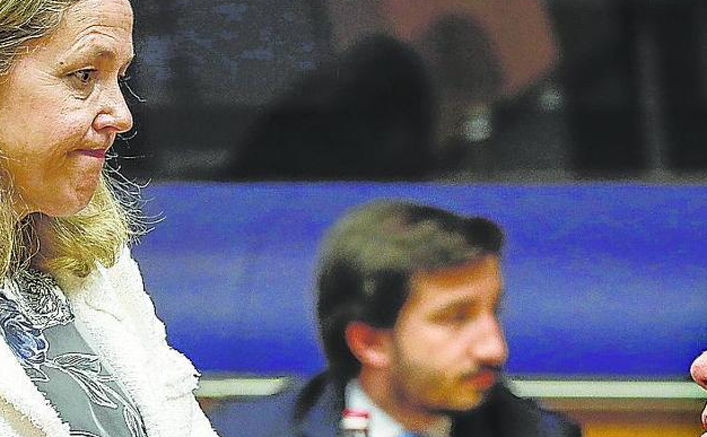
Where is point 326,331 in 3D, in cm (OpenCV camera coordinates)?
(-5, 23, 788)

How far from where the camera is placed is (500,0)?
327 inches

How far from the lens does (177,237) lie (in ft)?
27.5

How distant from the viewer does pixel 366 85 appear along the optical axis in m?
8.42

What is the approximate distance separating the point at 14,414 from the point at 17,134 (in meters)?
0.31

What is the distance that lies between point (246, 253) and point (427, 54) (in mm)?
582

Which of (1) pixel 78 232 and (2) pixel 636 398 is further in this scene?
(2) pixel 636 398

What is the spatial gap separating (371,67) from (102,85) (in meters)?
4.67

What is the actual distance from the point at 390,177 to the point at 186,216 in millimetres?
450

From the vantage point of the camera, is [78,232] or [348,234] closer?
[78,232]

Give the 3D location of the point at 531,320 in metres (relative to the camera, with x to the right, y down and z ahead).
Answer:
(0.38, 0.21, 8.17)

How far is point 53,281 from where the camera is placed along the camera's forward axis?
3925mm

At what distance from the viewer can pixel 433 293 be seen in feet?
25.4

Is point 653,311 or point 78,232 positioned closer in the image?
point 78,232

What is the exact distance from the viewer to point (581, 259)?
322 inches

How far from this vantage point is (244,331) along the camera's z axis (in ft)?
27.1

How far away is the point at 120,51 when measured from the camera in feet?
12.5

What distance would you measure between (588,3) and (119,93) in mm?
4531

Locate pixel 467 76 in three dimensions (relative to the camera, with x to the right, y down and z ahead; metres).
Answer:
(0.24, -0.31, 8.34)

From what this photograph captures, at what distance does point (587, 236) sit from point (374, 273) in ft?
1.88

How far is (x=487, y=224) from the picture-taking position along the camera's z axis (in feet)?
26.3
